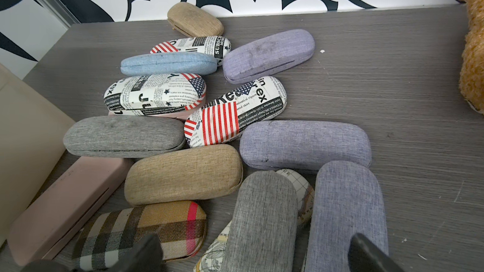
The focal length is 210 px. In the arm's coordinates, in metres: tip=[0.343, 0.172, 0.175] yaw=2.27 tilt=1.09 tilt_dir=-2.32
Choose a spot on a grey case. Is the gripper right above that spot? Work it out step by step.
Grey case: pixel (260, 226)
Spot straight below the gripper: (284, 259)
Offset right in the picture ≈ -0.018 m
Offset up in the picture ≈ 0.023 m
Picture right, in the arm's axes = (cos(yaw), sin(yaw)) = (cos(2.27), sin(2.27)) = (-0.644, 0.765)
Picture up, in the arm's axes = (-sin(yaw), cos(yaw)) = (-0.765, -0.644)
Move = offset right × picture right + offset up × picture up = -0.018 × (-0.644, 0.765) + 0.023 × (-0.765, -0.644) = (-0.006, -0.029) m
New position = tip + move = (0.343, 0.172) + (-0.006, -0.029) = (0.337, 0.143) m
Distance to move = √((-0.006)² + (-0.029)²) = 0.030 m
Lined up (within 0.02 m)? 0.030 ≥ 0.02, so no
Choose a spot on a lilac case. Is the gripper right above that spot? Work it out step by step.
Lilac case: pixel (345, 226)
Spot straight below the gripper: (284, 259)
Offset right in the picture ≈ 0.051 m
Offset up in the picture ≈ 0.021 m
Picture right, in the arm's axes = (cos(yaw), sin(yaw)) = (cos(2.27), sin(2.27)) = (-0.644, 0.765)
Picture up, in the arm's axes = (-sin(yaw), cos(yaw)) = (-0.765, -0.644)
Move = offset right × picture right + offset up × picture up = 0.051 × (-0.644, 0.765) + 0.021 × (-0.765, -0.644) = (-0.049, 0.025) m
New position = tip + move = (0.343, 0.172) + (-0.049, 0.025) = (0.294, 0.197) m
Distance to move = √((-0.049)² + 0.025²) = 0.055 m
Lined up (within 0.02 m)? 0.055 ≥ 0.02, so no
